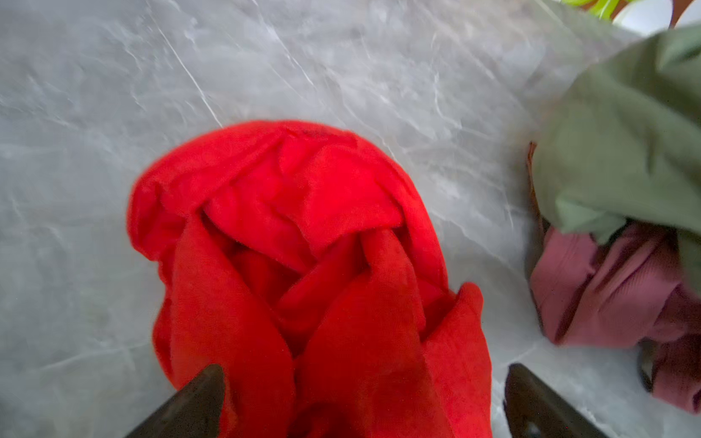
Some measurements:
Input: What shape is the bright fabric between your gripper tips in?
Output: An irregular, crumpled heap
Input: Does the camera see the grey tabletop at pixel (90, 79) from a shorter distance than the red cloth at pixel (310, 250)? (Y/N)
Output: N.
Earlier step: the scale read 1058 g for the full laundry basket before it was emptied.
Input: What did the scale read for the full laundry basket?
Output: The scale read 1058 g.
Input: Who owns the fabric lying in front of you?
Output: I can't tell from the photo who owns it.
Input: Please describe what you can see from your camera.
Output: A crumpled bright red cloth lies on a grey, marble-patterned surface, between two dark blurry gripper tips at the bottom edge. To the right are bunched olive green and dusky pink fabrics. A few green and white items are partly visible in the top right corner.
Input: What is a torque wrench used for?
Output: It is used to tighten a bolt or nut to a specific torque.
